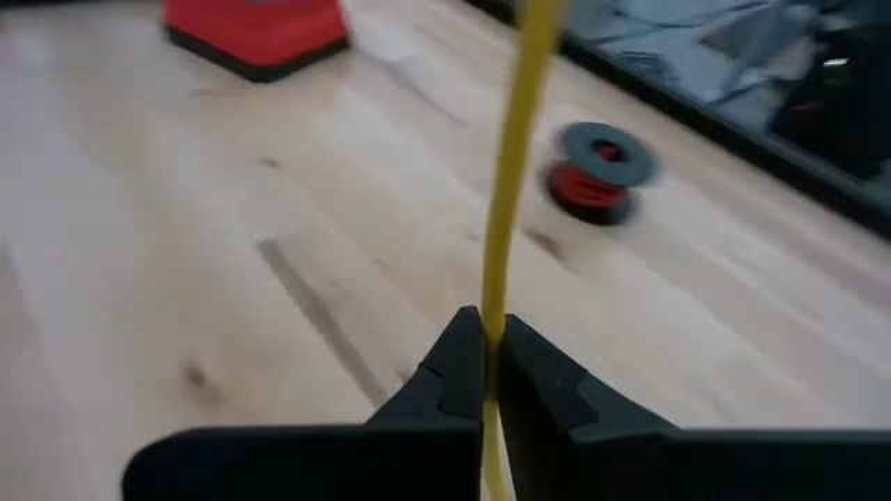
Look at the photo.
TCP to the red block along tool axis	26 cm
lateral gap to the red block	14 cm left
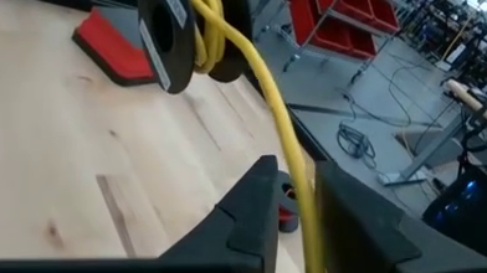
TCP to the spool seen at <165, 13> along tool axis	11 cm
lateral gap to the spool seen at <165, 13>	6 cm left
